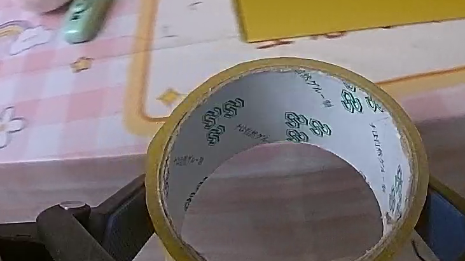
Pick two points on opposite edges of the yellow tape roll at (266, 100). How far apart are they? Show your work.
Physical span ≈ 7.1 cm
Edges: (146, 180), (427, 188)
Span in the image = sqrt((427 - 146)^2 + (188 - 180)^2) = 281 px
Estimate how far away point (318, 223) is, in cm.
30.4
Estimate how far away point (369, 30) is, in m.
0.326
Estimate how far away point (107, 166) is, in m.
0.274
